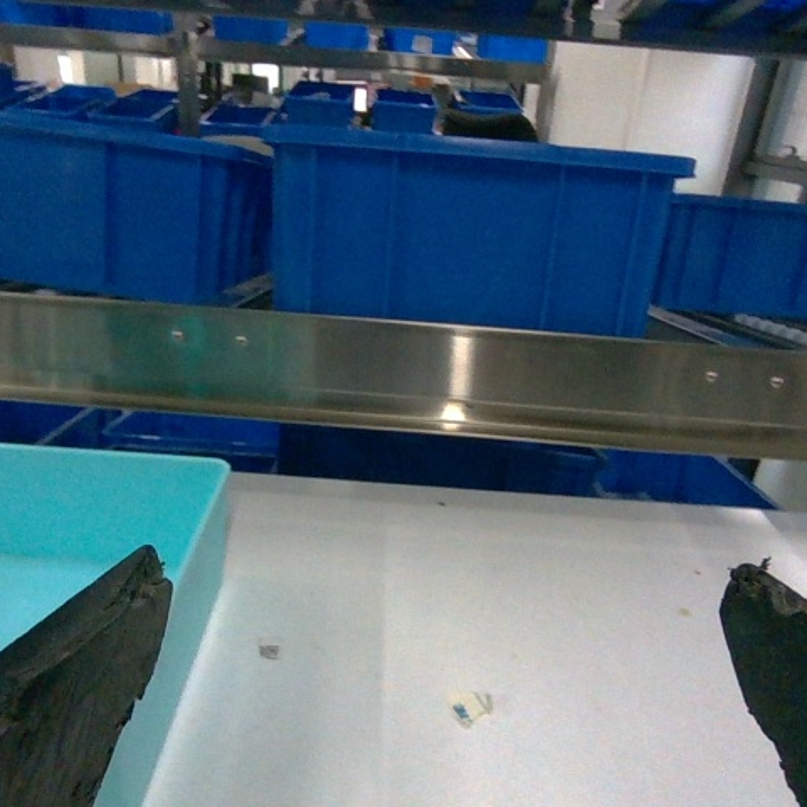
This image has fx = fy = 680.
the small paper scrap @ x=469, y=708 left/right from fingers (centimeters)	right: 4
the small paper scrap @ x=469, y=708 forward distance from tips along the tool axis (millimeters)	207
